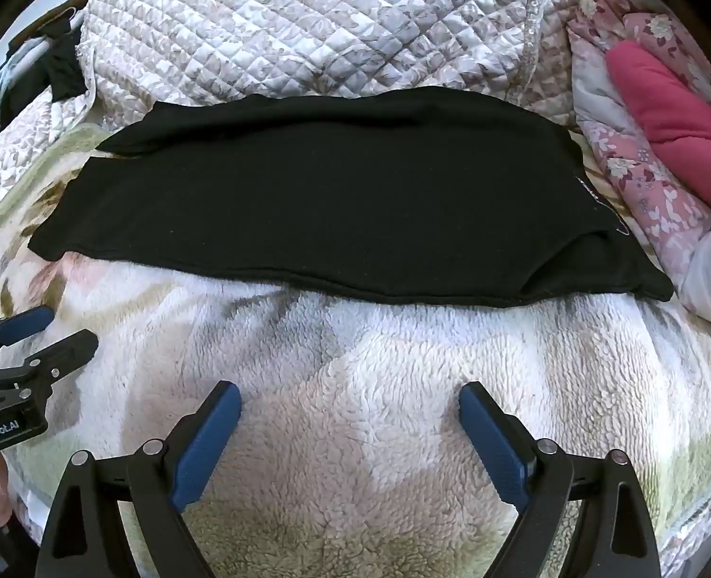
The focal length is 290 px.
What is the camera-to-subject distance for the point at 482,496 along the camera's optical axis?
0.08 meters

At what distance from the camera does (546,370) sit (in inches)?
4.43

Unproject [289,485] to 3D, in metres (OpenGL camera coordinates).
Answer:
(-0.023, -0.069, -0.084)

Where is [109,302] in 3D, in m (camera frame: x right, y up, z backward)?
(-0.150, -0.006, -0.132)

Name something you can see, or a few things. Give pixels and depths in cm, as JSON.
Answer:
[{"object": "pants", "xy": [339, 197], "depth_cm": 17.0}]

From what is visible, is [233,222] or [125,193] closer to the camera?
[233,222]

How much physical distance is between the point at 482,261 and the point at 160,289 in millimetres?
171

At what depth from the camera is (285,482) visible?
0.279 feet

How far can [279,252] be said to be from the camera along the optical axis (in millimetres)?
146

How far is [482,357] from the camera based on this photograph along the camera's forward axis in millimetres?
116

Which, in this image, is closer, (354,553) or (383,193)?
(354,553)

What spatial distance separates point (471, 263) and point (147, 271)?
0.18 m

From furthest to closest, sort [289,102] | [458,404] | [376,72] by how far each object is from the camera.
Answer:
[376,72] → [289,102] → [458,404]

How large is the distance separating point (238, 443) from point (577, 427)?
0.14 metres

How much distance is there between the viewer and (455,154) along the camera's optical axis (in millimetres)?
197

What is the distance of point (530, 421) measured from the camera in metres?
0.10

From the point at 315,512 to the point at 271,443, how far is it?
3.1 cm

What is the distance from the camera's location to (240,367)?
0.11 m
